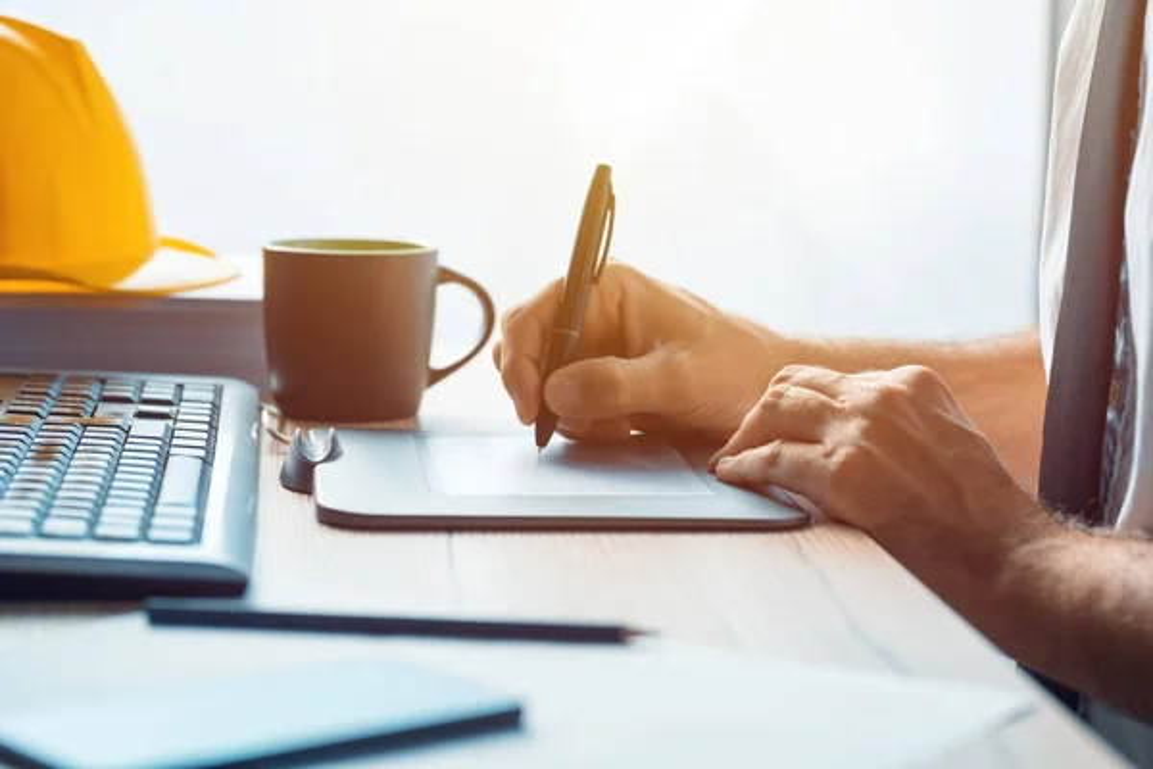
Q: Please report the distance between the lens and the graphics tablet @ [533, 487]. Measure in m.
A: 0.951 meters
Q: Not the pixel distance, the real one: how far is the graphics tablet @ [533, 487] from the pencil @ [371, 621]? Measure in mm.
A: 200 millimeters
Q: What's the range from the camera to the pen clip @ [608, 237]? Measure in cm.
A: 106.3 centimeters
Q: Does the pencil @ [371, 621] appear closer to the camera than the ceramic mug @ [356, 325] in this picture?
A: yep
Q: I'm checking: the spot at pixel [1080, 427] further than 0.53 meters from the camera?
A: yep
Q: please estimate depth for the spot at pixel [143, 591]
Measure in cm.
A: 78.7 centimeters
